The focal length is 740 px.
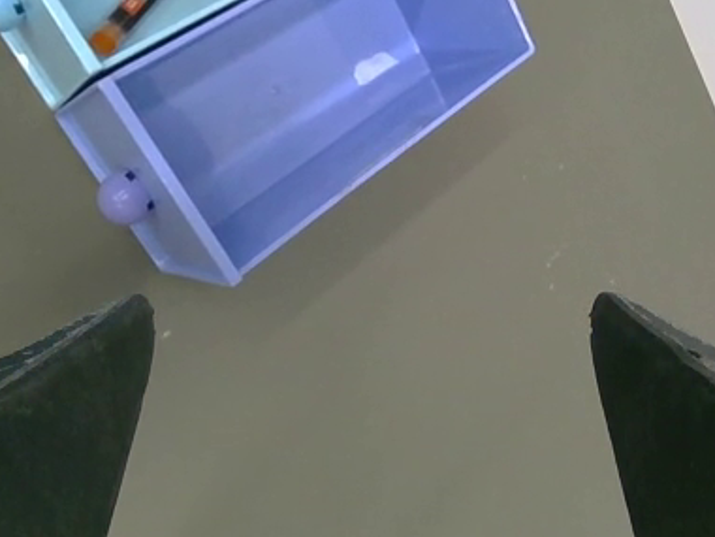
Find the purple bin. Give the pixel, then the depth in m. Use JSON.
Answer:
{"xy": [317, 85], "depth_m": 0.329}

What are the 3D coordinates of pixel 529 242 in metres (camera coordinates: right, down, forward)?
(0.094, -0.015, 0.398)

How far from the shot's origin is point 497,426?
0.39 m

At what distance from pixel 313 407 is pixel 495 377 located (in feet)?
0.35

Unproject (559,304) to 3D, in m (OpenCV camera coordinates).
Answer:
(0.113, 0.020, 0.409)

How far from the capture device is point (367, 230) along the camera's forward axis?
348 millimetres

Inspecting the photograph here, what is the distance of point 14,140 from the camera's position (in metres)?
0.27

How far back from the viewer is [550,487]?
0.41 m

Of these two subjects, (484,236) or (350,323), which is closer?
(350,323)

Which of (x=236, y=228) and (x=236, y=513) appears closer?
(x=236, y=228)

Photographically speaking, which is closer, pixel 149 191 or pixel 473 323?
pixel 149 191

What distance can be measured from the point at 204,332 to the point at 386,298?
0.09 meters

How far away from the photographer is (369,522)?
0.35 metres

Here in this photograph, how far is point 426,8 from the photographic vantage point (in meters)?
0.33

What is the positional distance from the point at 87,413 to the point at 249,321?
0.655 feet

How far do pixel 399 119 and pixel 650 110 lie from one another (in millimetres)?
214

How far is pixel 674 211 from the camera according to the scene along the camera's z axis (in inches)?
18.05

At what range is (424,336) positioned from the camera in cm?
36.4
